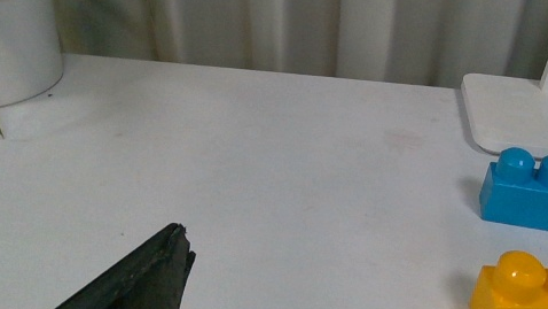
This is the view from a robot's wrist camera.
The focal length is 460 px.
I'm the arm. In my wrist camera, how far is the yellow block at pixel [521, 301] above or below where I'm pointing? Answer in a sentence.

In the tool frame, the up-or-down offset from the tool line to the yellow block at pixel [521, 301] is 0.139 m down.

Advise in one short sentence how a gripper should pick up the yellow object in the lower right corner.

Grip it gently by its flat opposite sides, keeping it level as it is lifted.

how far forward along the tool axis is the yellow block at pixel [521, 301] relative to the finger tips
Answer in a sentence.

The remaining forward travel before the fingers are even with the yellow block at pixel [521, 301] is 0.108 m.

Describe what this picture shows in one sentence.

A pale tabletop with a blue and a yellow toy block at the right edge, white objects near the upper corners, a curtain-like backdrop behind, and a dark gripper finger at the bottom left.

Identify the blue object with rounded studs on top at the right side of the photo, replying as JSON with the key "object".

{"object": "toy building block"}

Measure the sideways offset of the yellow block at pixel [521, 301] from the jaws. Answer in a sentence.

The left/right displacement of the yellow block at pixel [521, 301] relative to the tool tip is 0.101 m right.

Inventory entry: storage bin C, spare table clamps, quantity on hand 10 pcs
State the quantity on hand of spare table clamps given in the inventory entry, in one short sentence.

The entry lists 10 pcs of spare table clamps on hand.

